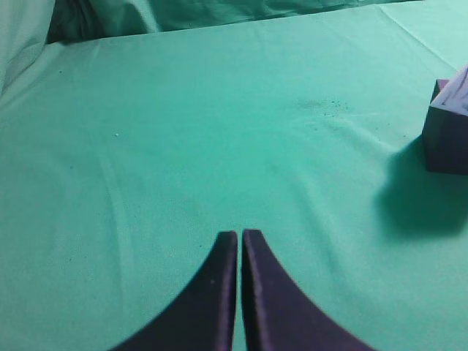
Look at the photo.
Looking down the gripper's axis, the fingertips are behind the pyramid @ [461, 87] by 21 centimetres.
Aligning the claw with the pyramid @ [461, 87] in the gripper's own frame takes 19 centimetres to the right and 2 centimetres up.
The approach depth from the fingertips to the cube block @ [446, 142] is about 19 centimetres.
For the fingers to line up with the cube block @ [446, 142], the hand should shift 17 centimetres to the right.
